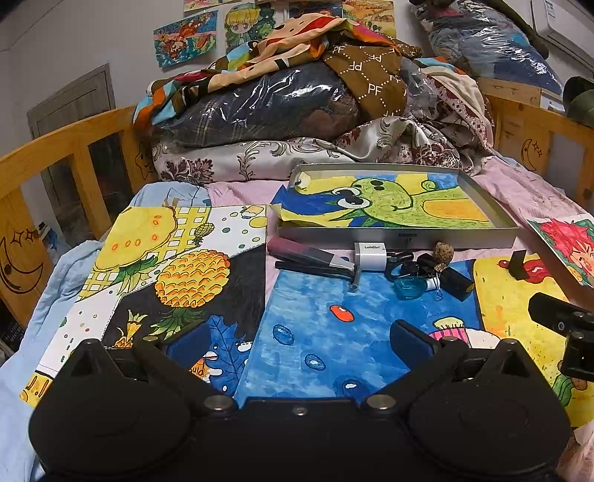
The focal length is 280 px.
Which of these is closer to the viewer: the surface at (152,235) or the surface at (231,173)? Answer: the surface at (152,235)
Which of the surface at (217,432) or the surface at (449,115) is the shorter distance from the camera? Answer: the surface at (217,432)
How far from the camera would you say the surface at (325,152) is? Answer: roughly 56.4 cm
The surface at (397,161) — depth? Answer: roughly 57.7 cm
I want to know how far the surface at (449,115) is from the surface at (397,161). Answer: roughly 22.4 cm
